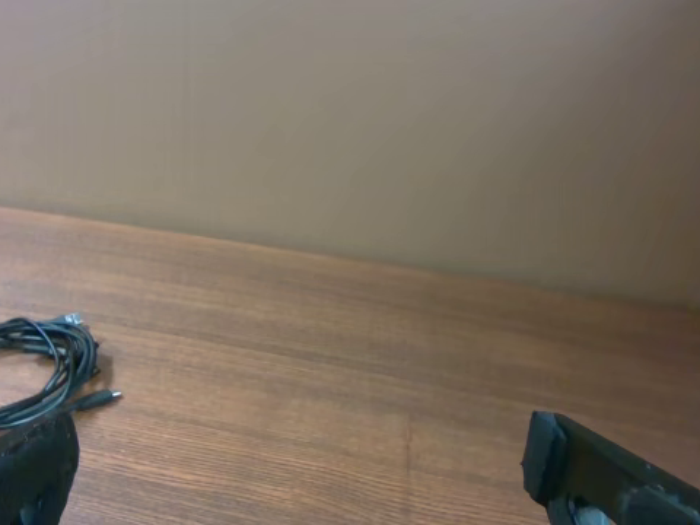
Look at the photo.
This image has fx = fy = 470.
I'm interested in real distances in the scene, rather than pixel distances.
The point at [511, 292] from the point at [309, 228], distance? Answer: 0.272 m
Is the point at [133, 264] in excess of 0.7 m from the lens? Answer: nope
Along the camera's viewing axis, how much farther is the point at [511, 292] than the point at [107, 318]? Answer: 0.190 m
